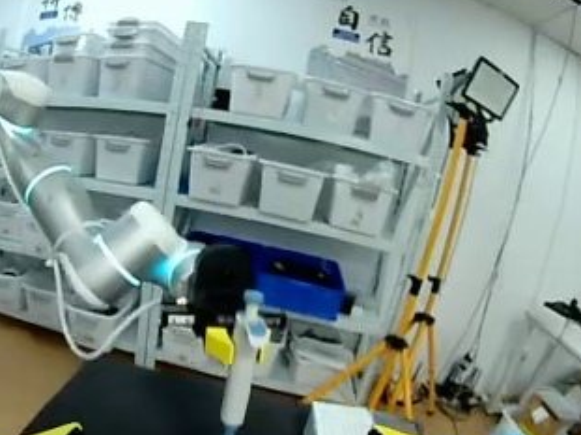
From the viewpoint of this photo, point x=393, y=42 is 7.2 ft away.
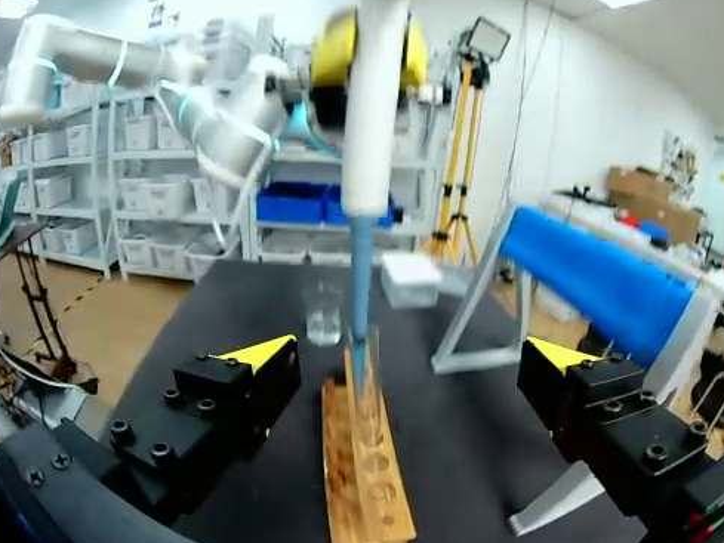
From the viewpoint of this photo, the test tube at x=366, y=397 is 0.7 ft away.
